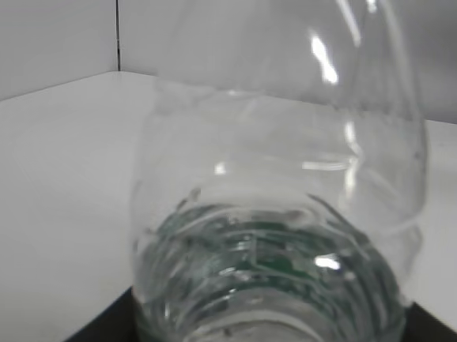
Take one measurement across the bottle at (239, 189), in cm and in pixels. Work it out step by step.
Physical size: about 24.3 cm
Endpoints: (133, 189), (424, 189)
Apparent size = 424 - 133 = 291 px
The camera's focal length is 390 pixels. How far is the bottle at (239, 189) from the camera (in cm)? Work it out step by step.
Depth = focal length * physical size / apparent size = 390 * 24.3 / 291 = 32.6 cm
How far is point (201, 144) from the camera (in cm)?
37.7
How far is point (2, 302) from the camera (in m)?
0.183
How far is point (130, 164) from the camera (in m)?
0.329
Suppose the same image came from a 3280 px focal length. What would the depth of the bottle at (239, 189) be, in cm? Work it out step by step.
Depth = focal length * physical size / apparent size = 3280 * 24.3 / 291 = 273.9 cm
